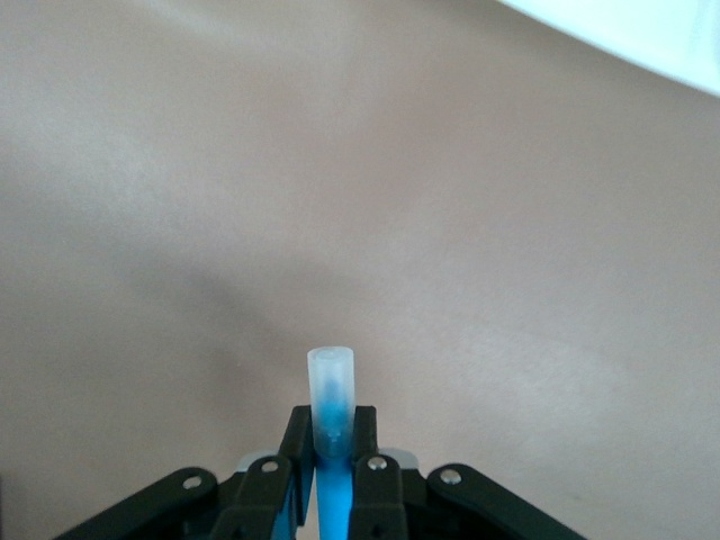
depth to the surface at 465,458 = 30.7cm
the blue marker at 333,396 camera distance = 14.4cm
the surface at 512,150 depth from viewpoint = 32.6cm
depth reading for the surface at 72,388 = 31.4cm
